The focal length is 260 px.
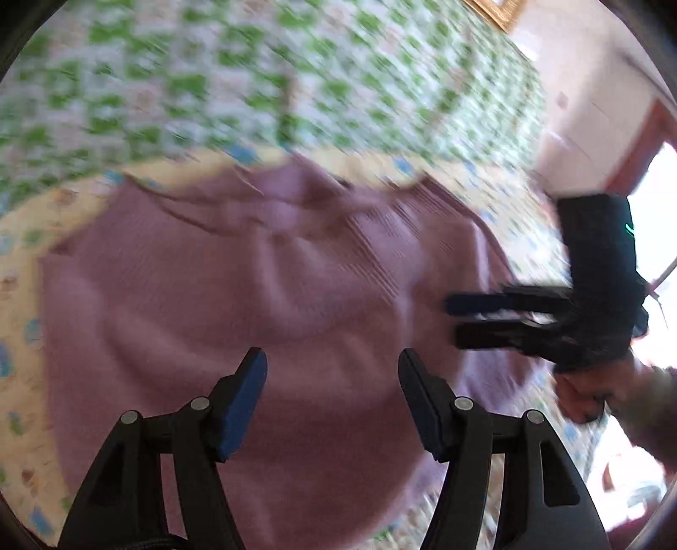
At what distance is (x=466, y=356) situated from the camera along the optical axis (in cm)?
19.8

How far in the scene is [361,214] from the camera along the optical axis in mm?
210

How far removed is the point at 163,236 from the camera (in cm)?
15.3

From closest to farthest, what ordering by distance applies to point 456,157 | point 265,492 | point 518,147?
point 265,492
point 456,157
point 518,147

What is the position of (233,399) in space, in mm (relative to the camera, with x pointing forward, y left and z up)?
(76, 33, -38)

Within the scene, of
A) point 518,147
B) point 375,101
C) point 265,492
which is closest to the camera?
point 265,492

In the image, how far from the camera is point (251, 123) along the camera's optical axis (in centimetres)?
21.4

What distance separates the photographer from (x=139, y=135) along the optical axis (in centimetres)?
15.8

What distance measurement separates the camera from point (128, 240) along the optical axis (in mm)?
145

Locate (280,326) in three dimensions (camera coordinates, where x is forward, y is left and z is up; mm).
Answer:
(167, 35, -28)

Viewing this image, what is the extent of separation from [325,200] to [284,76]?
13.1 centimetres

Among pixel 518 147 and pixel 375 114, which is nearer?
pixel 375 114

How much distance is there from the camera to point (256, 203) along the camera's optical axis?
0.176 m

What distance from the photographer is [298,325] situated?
171mm

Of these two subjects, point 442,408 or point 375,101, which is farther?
point 375,101

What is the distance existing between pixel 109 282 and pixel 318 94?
0.818 ft

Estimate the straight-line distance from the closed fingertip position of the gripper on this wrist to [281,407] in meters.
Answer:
0.055

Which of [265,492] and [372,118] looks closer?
[265,492]

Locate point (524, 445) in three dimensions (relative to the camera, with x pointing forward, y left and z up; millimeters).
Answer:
(51, -57, -48)

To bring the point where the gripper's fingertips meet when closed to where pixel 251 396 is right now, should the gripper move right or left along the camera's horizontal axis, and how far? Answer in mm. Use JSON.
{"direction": "left", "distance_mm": 31}

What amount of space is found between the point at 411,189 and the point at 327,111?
5.17 inches

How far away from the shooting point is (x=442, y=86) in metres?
0.263

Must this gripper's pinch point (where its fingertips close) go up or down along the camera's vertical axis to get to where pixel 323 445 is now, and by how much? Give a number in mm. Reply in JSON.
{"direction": "down", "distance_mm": 68}

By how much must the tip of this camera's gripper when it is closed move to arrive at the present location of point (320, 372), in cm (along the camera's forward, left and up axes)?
(2.9, 0.8, -2.2)

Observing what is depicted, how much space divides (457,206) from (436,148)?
15.3 centimetres

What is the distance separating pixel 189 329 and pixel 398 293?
0.154 m

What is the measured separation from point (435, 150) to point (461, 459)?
1.390ft
